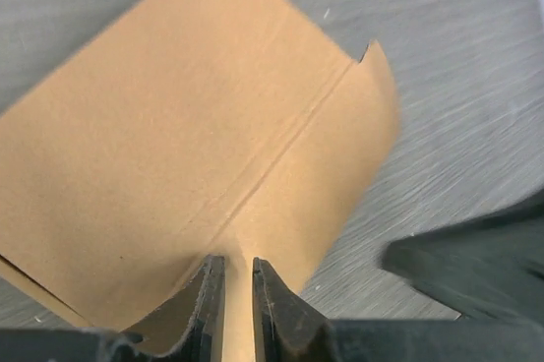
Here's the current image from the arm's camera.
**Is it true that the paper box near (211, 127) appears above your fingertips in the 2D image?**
Yes

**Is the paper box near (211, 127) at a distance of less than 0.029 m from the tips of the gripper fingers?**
No

